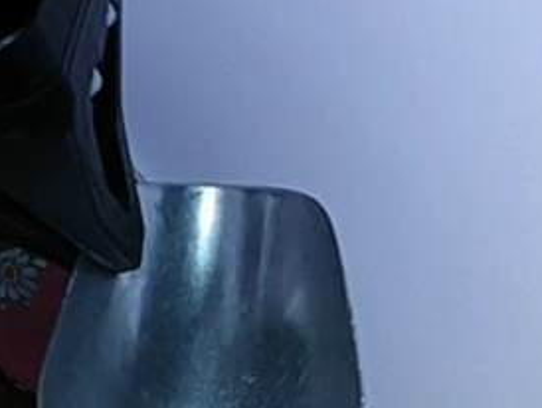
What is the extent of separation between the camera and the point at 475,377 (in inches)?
22.12

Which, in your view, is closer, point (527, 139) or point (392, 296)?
point (527, 139)

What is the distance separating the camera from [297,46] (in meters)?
0.65

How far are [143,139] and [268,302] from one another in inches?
25.01

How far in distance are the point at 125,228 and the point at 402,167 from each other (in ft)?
1.58

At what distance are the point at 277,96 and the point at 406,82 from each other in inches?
5.36

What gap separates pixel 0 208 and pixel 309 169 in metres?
0.54

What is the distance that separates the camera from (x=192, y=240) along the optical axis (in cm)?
15.6

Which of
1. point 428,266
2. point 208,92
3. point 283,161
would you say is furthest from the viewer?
point 208,92

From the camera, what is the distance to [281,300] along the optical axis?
148 mm

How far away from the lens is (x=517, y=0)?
53.2 cm

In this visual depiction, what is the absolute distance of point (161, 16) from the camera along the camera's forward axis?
2.426 feet

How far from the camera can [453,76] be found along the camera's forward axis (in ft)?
1.86

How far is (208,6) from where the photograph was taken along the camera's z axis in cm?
70.3

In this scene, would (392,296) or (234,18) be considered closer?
(392,296)

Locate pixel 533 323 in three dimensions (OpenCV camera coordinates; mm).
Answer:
(223, 99, 535)

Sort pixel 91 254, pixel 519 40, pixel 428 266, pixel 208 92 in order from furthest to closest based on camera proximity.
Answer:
pixel 208 92
pixel 428 266
pixel 519 40
pixel 91 254

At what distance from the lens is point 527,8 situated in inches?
20.76

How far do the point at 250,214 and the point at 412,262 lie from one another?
1.487 feet

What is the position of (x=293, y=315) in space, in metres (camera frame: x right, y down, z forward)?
(0.005, 0.024, 0.145)

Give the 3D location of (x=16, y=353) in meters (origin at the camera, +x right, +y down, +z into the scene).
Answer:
(-0.172, 0.104, 0.429)

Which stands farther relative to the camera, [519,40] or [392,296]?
[392,296]

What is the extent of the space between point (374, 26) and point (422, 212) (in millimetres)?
174
